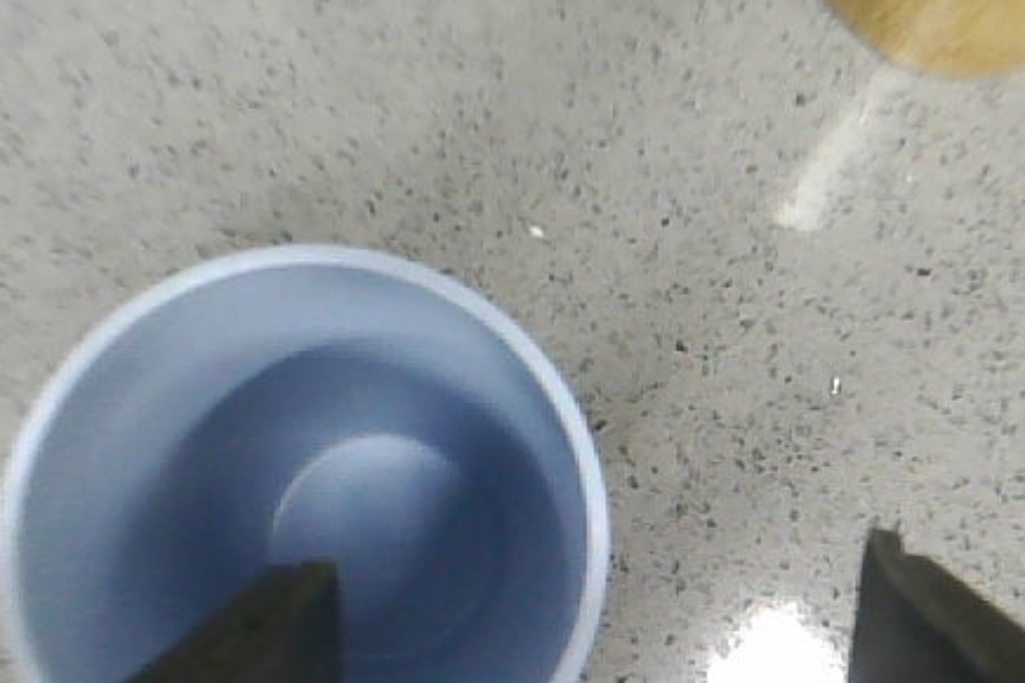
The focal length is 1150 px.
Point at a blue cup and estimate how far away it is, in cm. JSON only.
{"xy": [293, 401], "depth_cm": 21.8}
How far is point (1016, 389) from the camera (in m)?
0.272
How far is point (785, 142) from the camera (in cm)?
27.6
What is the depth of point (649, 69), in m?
0.276
